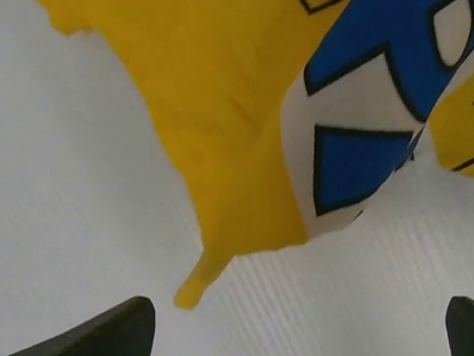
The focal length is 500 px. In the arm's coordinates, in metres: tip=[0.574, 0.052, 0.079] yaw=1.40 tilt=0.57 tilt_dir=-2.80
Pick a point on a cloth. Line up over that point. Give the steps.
Cloth: at (293, 56)
Where the gripper would land: (338, 244)
Offset right in the image ≈ -0.017 m
Offset up in the image ≈ 0.069 m
Image right, in the arm's axes = (cos(yaw), sin(yaw)) = (cos(1.40), sin(1.40)) = (0.170, 0.985)
Image up, in the arm's axes = (-sin(yaw), cos(yaw)) = (-0.985, 0.170)
Move = offset right · image right + offset up · image up = -0.017 · (0.170, 0.985) + 0.069 · (-0.985, 0.170) = (-0.071, -0.005) m
Target = tip + move = (0.574, 0.052) + (-0.071, -0.005) = (0.503, 0.047) m
Length of the move = √((-0.071)² + (-0.005)²) = 0.071 m
Lined up to begin with (within 0.02 m)? 0.071 ≥ 0.02, so no
